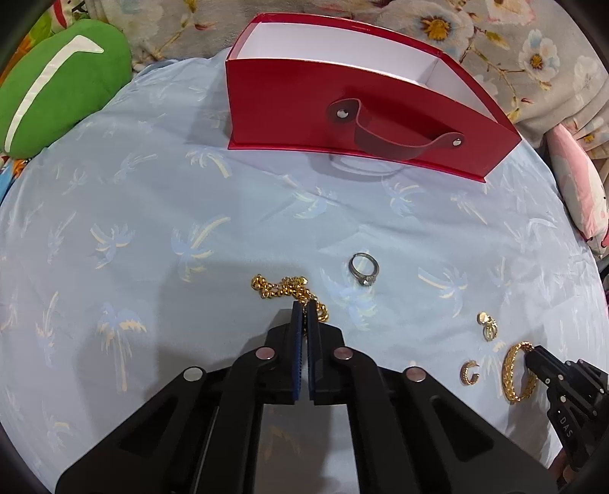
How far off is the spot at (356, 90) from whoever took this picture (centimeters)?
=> That's 15.1 centimeters.
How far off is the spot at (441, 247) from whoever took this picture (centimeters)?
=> That's 17.2 centimeters.
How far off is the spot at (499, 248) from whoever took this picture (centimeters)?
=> That's 18.5 centimeters.
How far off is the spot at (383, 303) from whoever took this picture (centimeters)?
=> That's 14.1 centimeters.
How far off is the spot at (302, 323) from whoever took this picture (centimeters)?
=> That's 10.5 centimeters.
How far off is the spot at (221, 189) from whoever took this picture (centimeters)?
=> That's 17.1 centimeters.
